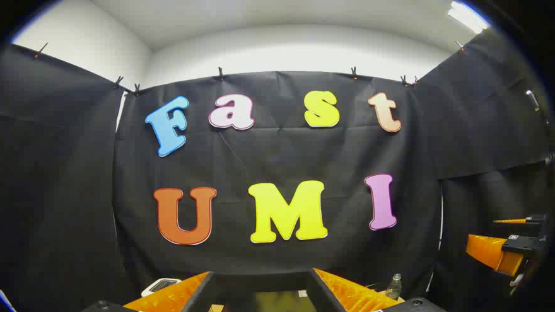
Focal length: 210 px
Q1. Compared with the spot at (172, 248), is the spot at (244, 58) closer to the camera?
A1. Nope.

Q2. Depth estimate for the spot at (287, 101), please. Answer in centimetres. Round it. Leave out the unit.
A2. 98

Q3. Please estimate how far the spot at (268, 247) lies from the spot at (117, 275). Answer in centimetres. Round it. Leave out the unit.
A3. 77

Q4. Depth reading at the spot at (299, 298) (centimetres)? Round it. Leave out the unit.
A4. 45

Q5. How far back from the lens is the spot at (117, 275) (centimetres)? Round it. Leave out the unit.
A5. 55

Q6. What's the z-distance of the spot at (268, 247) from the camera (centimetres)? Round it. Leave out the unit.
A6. 73

